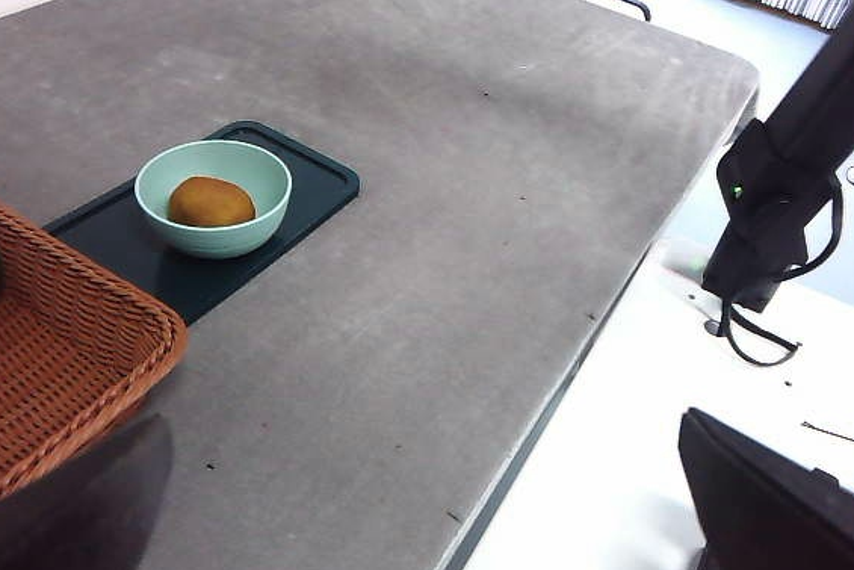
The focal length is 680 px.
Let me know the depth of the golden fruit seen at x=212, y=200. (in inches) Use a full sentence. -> The distance between the lens and the golden fruit seen at x=212, y=200 is 21.8 in.
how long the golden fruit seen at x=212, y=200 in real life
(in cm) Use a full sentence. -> Along its longest axis, the golden fruit seen at x=212, y=200 measures 6.6 cm.
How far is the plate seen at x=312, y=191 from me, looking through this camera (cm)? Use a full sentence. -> The plate seen at x=312, y=191 lies at roughly 65.0 cm from the camera.
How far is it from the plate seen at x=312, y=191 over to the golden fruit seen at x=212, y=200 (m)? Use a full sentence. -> The distance separating the plate seen at x=312, y=191 and the golden fruit seen at x=212, y=200 is roughly 0.117 m.
